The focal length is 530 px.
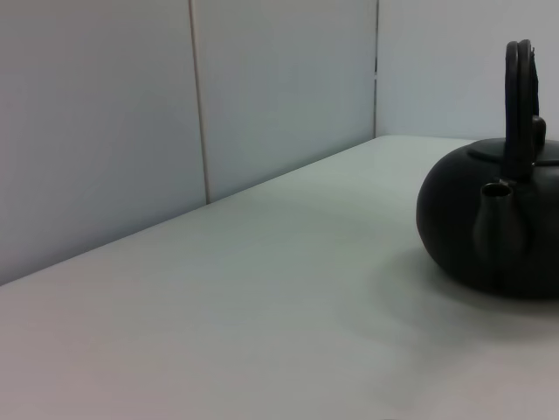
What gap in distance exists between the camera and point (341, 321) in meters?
0.328

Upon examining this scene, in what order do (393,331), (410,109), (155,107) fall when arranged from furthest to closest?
(410,109), (155,107), (393,331)

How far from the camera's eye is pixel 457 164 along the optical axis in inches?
13.72

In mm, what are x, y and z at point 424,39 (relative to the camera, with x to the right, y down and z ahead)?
(228, -260, 809)

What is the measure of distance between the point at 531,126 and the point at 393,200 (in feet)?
0.804

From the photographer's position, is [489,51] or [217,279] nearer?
[217,279]

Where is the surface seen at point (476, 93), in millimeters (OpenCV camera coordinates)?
(299, -175, 791)

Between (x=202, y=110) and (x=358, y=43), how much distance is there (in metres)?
0.349

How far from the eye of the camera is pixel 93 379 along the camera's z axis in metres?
0.286

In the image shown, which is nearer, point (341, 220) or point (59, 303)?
point (59, 303)

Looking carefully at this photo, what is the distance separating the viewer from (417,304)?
1.124 feet

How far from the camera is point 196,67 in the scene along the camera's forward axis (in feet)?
1.755

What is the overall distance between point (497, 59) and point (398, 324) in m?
0.576

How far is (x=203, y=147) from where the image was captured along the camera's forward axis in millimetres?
560

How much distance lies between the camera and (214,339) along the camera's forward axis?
0.316 metres

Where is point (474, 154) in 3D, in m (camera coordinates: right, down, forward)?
(0.130, -0.037, 0.347)

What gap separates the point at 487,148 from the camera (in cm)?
34.9

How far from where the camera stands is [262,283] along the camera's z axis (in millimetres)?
383

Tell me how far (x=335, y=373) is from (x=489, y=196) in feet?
0.388

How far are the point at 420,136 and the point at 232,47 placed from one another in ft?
1.332

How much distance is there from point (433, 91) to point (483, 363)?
24.50 inches

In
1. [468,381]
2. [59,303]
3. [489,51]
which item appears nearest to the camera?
[468,381]

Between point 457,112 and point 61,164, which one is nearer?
point 61,164
